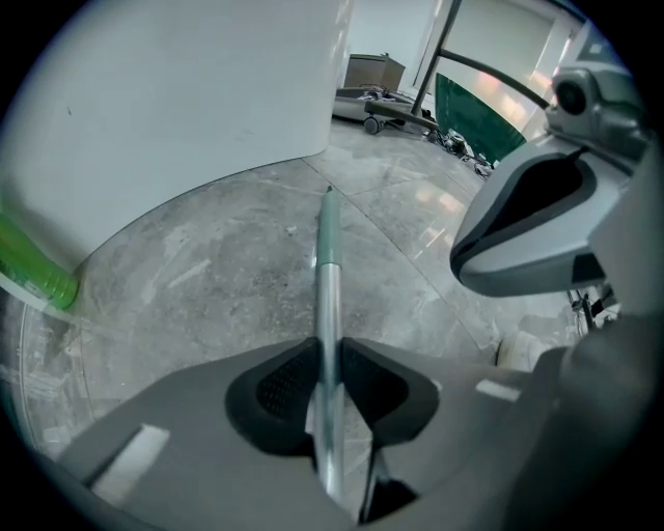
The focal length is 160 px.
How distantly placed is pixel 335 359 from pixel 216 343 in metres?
0.09

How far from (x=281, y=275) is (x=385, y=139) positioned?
1.762 ft

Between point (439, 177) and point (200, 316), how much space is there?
516 mm

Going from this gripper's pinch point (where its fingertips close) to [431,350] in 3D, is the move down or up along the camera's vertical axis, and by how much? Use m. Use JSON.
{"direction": "down", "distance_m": 0.022}

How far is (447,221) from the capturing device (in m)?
0.22

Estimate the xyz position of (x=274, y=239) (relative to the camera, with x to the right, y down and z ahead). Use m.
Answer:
(-0.055, -0.027, 0.146)

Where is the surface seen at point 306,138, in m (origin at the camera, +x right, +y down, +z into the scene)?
(-0.041, -0.213, 0.217)

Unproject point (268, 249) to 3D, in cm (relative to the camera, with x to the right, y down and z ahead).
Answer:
(-5.8, -1.6, 14.0)

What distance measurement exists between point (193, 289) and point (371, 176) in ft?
0.94

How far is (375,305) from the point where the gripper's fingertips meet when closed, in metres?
0.04

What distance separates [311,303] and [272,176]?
0.616ft

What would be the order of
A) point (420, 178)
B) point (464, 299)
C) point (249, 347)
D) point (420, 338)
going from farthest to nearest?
1. point (420, 178)
2. point (464, 299)
3. point (420, 338)
4. point (249, 347)

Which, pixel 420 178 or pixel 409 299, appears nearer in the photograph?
pixel 409 299

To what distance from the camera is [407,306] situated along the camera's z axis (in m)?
0.13

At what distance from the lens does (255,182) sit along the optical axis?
18.8 cm

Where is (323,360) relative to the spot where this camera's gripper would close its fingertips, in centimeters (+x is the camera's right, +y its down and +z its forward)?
(-1.3, 1.2, -1.1)

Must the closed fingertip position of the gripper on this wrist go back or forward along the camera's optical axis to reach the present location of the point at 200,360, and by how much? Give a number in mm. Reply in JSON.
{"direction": "back", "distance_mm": 25}

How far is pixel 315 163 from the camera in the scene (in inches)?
9.26

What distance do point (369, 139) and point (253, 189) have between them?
384 millimetres

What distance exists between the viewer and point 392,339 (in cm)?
11.7

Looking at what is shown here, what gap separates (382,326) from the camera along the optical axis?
0.400 feet

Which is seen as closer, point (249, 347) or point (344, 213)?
point (249, 347)

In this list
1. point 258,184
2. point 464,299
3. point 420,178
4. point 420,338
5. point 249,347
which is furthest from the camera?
point 420,178

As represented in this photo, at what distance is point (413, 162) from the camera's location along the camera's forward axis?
1.099 feet

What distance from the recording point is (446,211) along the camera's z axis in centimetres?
23.9

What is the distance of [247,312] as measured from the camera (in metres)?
0.11
